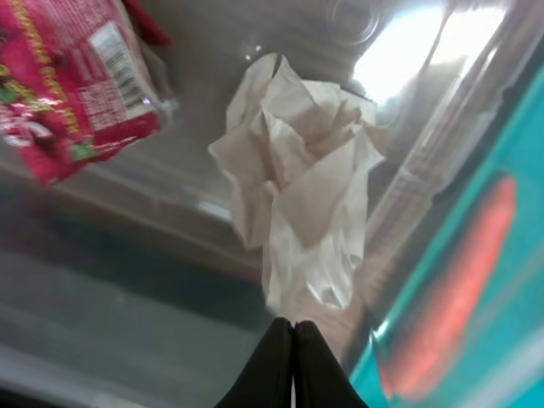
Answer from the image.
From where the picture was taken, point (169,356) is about 239 mm away.
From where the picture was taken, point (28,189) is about 198 mm away.
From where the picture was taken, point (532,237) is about 176 mm away.
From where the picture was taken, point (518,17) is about 138 mm away.
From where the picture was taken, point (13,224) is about 209 mm away.
